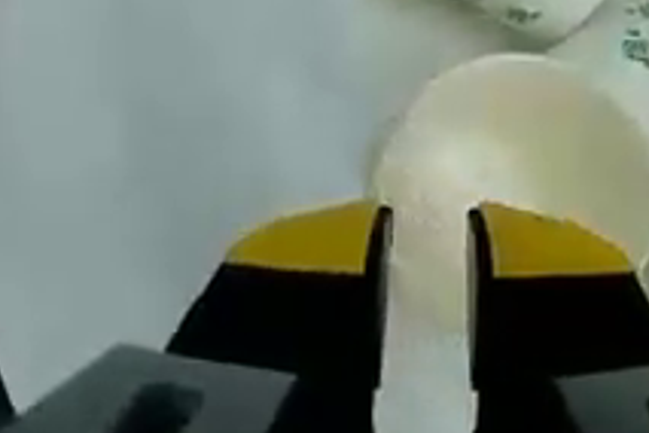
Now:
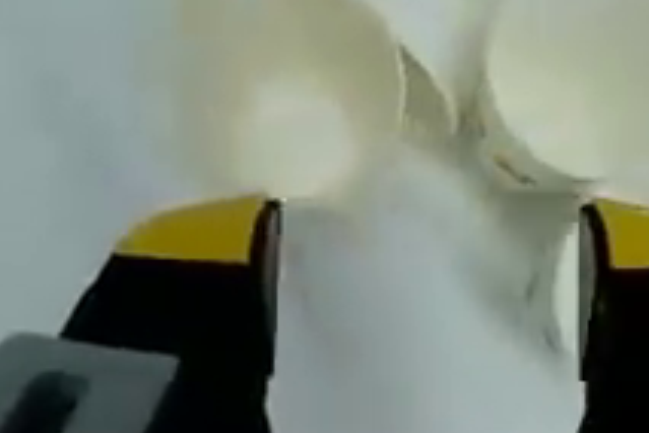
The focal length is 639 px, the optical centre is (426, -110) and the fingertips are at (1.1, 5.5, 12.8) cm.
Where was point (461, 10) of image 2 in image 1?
out of view
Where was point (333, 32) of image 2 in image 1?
[607, 151]
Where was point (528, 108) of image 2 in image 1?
out of view
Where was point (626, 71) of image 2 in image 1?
out of view
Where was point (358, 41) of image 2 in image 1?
[627, 163]
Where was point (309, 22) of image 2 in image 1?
[585, 138]
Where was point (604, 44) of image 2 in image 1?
out of view
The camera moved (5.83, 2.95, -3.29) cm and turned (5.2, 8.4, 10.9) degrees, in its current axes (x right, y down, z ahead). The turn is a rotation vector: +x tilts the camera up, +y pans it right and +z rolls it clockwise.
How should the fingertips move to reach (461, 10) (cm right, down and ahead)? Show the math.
Match in image 1: out of view, so can't triangulate
Depth by eye ≈ 21.5 cm
Right of the camera = (x − centre x) × depth / focal length = (461 − 426) × 21.5 / 639 = 1.2 cm
Down from the camera = (y − centre y) × depth / focal length = (10 − (-110)) × 21.5 / 639 = 4.0 cm
Offset = (right, down, depth) − fingertips = (1.2, 4.0, 21.5) − (1.1, 5.5, 12.8) = (0.1, -1.5, 8.7) cm
If I closed now, would that point be between the fingertips? no
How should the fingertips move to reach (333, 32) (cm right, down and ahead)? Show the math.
Match in image 1: (607, 151)
Lens distortion: noticeable, but triangulation still works here
With the camera's turn undone = (607, 151) rotated by (-5.2, -8.4, -10.9) degrees = (566, 179)
Parallax in x = 566 − 333 = 233 px
Pixels from centre = 566 − 426 = 140 px
Depth = (focal length × move right − pixels from centre × move ahead) / parallax = (639 × 5.83 − 140 × (-3.29)) / 233 = (3725.37 − (-460.6)) / 233 = 4185.97 / 233 = 18.0 cm
Right of the camera = (x − centre x) × depth / focal length = (333 − 426) × 18.0 / 639 = -2.6 cm
Down from the camera = (y − centre y) × depth / focal length = (32 − (-110)) × 18.0 / 639 = 4.0 cm
Offset = (right, down, depth) − fingertips = (-2.6, 4.0, 18.0) − (1.1, 5.5, 12.8) = (-3.7, -1.5, 5.2) cm
If I closed now, would that point be between the fingertips? no
